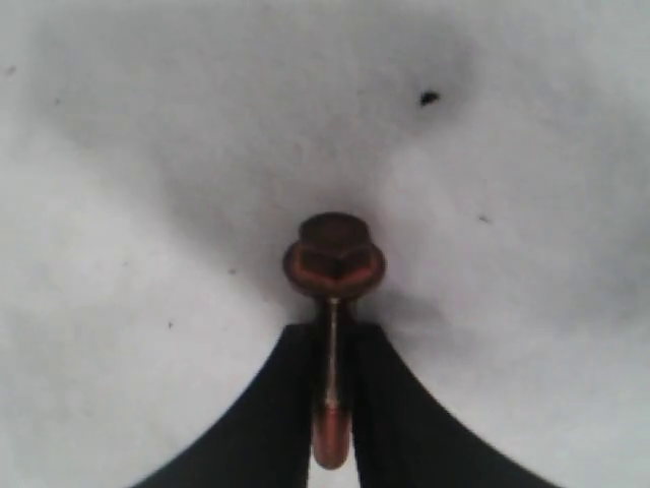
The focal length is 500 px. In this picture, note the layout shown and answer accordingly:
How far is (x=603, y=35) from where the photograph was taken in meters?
0.084

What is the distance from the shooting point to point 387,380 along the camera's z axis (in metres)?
0.088

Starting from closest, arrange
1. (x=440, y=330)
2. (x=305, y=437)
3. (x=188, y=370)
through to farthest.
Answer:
(x=305, y=437)
(x=440, y=330)
(x=188, y=370)

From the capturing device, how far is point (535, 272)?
0.340 ft

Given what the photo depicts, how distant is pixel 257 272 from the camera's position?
4.75 inches

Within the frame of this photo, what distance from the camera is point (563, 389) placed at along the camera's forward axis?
11.3cm

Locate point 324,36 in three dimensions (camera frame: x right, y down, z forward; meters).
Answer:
(0.000, -0.035, 0.094)

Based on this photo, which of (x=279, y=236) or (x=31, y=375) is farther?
(x=31, y=375)

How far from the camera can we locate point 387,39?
9.2 cm

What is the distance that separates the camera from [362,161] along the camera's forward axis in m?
0.103

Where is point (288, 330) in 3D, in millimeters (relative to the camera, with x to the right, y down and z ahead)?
(-8, 24, 109)

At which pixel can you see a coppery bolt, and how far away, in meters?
(332, 258), 0.103 meters

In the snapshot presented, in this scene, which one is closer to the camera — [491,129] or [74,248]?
[491,129]

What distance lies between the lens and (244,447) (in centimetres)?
6.9

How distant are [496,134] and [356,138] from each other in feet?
0.087

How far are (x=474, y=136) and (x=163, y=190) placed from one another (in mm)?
70

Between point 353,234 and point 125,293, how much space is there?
0.221ft

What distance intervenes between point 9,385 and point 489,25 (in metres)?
0.173
